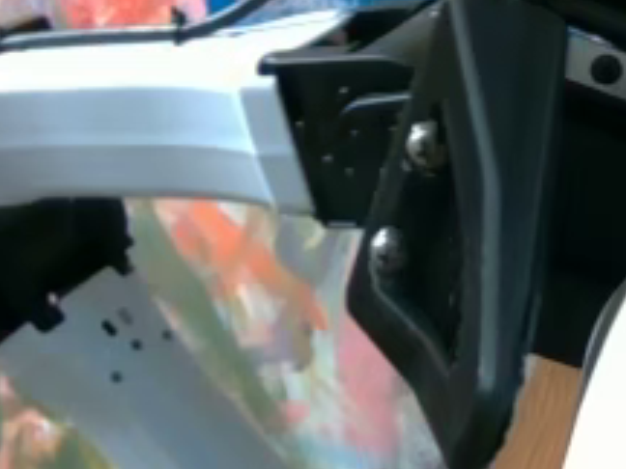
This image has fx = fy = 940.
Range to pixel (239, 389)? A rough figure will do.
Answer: I'd estimate 132 cm.
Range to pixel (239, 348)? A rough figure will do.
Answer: I'd estimate 128 cm.
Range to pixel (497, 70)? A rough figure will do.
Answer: I'd estimate 15 cm.
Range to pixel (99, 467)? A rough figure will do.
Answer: I'd estimate 153 cm.
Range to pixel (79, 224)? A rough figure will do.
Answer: I'd estimate 46 cm.
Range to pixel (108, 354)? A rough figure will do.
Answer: I'd estimate 46 cm.
